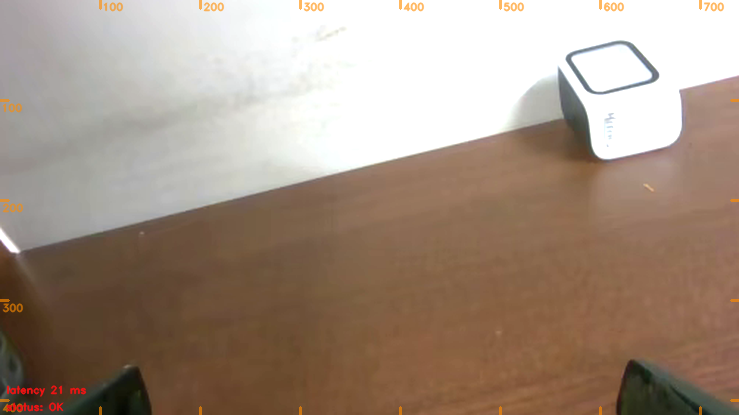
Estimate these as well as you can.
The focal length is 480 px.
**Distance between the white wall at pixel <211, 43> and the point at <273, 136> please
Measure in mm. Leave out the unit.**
131

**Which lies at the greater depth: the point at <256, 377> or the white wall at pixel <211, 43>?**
white wall at pixel <211, 43>

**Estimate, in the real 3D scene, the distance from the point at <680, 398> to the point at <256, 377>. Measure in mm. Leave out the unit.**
323

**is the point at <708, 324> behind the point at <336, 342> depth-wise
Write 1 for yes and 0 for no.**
0

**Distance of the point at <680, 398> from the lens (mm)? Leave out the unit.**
75

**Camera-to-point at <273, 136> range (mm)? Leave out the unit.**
630

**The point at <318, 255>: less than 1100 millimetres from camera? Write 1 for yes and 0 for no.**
1

